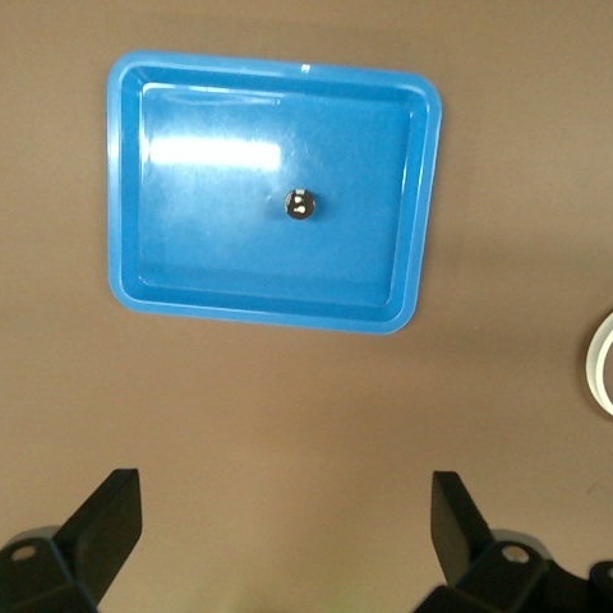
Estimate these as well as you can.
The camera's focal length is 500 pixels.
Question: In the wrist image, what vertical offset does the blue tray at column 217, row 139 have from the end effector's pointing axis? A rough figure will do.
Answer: That's 21 cm up, gripper frame.

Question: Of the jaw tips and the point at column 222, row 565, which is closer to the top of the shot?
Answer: The jaw tips are nearer the top of the shot than the point at column 222, row 565.

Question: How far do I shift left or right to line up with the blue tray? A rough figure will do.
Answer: Probably 10 cm left.

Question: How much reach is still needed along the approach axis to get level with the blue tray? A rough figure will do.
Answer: 38 cm.

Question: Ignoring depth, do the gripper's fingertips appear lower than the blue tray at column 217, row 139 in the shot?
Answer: Yes.

